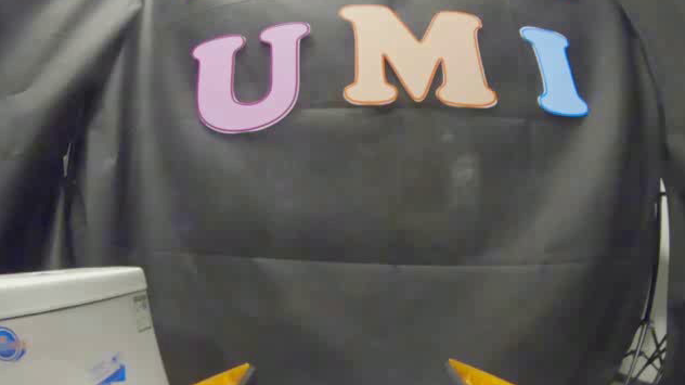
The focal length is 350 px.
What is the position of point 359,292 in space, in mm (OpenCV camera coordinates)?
(34, 233, 701)

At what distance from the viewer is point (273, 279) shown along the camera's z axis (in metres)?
0.726

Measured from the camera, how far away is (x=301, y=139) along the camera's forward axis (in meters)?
0.774

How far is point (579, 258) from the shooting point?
65.9 cm

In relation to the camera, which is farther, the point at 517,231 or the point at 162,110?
the point at 162,110

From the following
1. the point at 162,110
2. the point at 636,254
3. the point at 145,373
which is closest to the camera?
the point at 145,373

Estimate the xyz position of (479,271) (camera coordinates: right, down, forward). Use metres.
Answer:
(0.284, 0.182, 0.680)

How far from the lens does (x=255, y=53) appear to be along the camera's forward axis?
830 mm

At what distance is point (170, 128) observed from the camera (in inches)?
32.17

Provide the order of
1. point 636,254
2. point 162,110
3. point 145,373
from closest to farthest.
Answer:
point 145,373 → point 636,254 → point 162,110

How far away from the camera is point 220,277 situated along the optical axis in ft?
2.429

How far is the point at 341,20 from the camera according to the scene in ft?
2.680

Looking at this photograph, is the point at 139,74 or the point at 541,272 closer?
the point at 541,272

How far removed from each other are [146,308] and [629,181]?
1086 mm

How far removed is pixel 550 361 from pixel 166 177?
104.2cm

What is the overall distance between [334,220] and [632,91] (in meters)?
0.921

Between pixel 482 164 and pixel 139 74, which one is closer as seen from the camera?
pixel 482 164

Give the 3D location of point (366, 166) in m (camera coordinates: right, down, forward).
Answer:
(0.051, -0.064, 0.748)

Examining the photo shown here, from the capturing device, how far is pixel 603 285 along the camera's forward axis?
0.644 metres

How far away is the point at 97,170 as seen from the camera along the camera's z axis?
0.720 meters

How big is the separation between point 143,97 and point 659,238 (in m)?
1.431

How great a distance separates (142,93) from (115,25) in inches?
11.41

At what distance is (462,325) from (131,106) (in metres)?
1.014
